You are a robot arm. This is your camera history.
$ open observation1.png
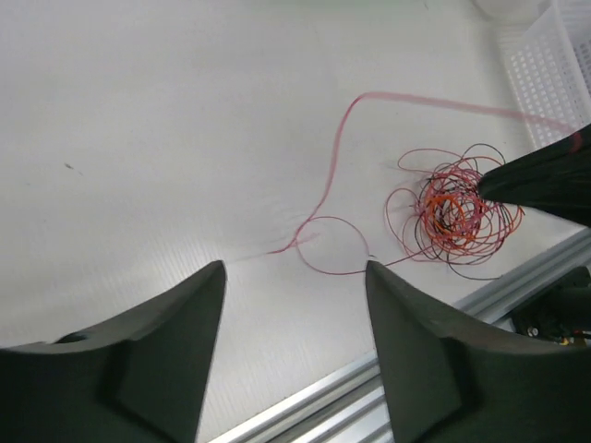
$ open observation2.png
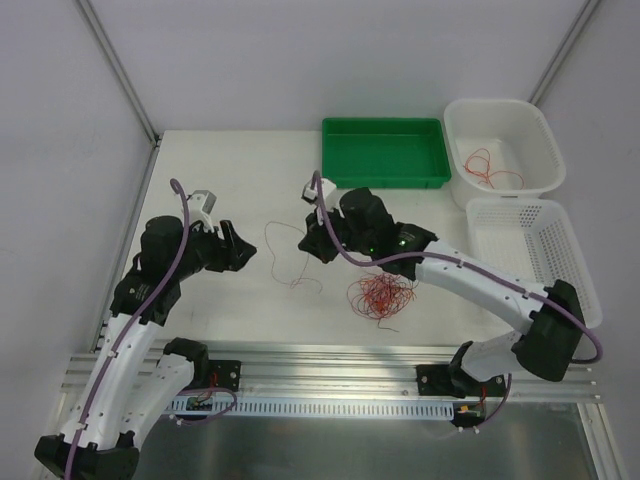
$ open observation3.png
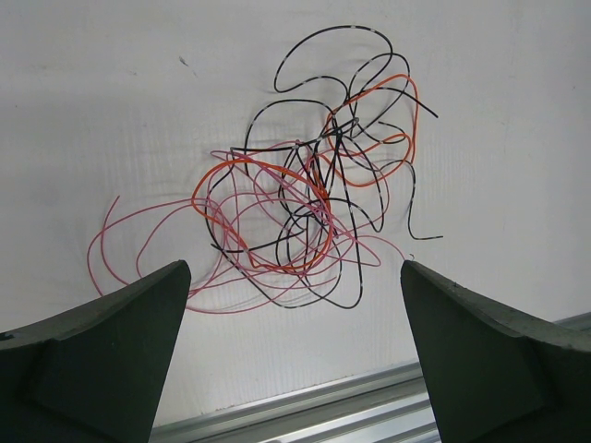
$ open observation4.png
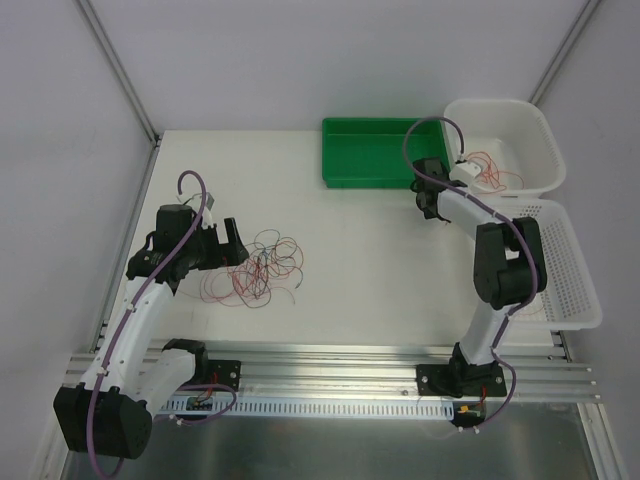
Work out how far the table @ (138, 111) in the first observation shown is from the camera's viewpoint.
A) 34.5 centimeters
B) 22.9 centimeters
A)
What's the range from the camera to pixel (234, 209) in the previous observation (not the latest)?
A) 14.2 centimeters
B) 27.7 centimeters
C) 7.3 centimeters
B)
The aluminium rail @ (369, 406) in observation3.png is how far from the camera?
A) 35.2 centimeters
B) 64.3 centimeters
A)
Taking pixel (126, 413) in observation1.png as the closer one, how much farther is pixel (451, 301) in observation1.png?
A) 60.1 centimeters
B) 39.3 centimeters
B)
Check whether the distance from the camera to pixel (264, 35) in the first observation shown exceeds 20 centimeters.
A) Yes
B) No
A)
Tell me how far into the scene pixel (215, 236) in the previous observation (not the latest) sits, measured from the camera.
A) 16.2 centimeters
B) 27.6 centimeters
B)
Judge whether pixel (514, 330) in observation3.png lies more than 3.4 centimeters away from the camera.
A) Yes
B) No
A)
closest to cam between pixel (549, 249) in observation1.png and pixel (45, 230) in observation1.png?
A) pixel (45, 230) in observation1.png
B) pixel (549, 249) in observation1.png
A)
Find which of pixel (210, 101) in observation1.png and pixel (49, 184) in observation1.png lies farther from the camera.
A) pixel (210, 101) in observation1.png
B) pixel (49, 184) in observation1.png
A)
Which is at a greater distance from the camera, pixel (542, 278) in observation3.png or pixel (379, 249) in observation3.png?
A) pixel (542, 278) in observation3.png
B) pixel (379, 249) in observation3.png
A)
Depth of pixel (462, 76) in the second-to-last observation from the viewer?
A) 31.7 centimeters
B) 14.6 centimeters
A)
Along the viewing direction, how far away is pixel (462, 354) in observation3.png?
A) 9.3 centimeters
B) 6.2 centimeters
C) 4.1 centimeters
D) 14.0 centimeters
A)
